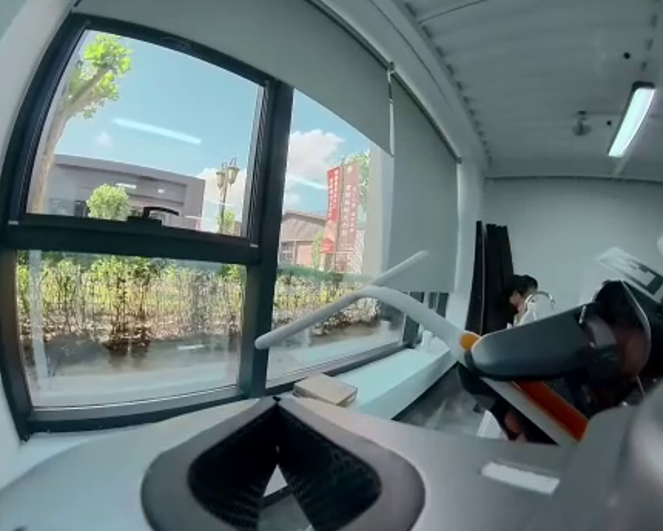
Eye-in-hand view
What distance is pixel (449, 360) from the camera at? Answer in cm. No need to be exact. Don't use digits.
Two hundred twenty centimetres
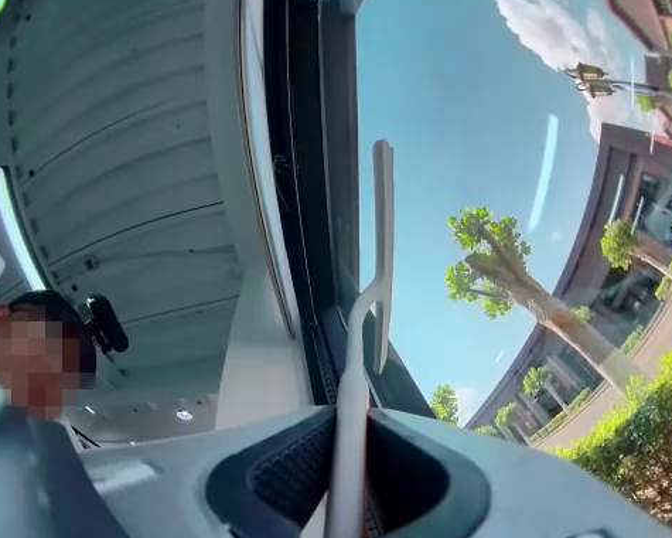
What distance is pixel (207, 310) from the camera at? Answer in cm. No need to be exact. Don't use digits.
One hundred fifty-five centimetres
